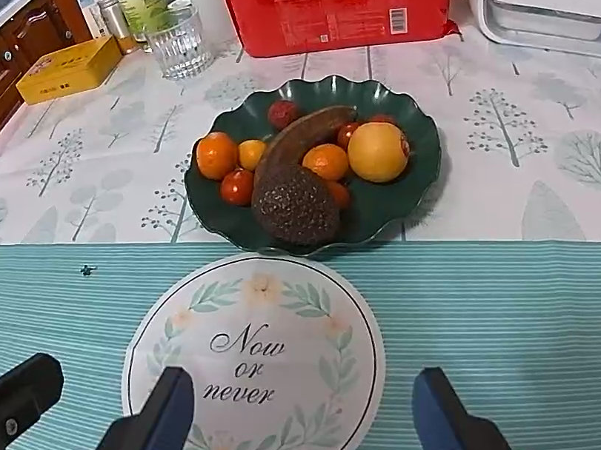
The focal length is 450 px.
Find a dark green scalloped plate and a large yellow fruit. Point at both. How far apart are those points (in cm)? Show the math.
Dark green scalloped plate: pixel (376, 207), depth: about 38.3 cm
Large yellow fruit: pixel (376, 150), depth: about 37.0 cm
Offset across the image: about 4.7 cm
Depth offset = 38.3 - 37.0 = 1.3 cm
Straight-line distance = sqrt(offset across the image^2 + depth offset^2) = sqrt(4.7^2 + 1.3^2) = 4.9 cm
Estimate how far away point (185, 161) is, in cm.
47.8
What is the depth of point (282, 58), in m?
0.577
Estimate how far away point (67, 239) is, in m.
0.445
